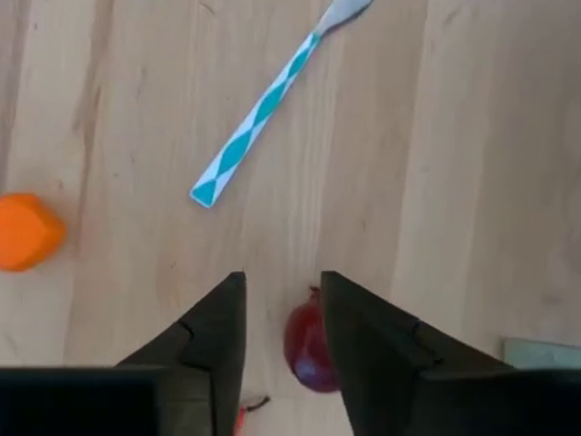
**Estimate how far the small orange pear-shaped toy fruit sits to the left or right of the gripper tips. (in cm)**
left: 12.6

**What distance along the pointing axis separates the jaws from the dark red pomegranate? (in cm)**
6.1

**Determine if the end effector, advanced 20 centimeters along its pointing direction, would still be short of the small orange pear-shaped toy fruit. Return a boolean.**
false

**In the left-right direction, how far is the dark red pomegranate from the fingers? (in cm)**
right: 2.1

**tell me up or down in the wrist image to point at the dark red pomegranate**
down

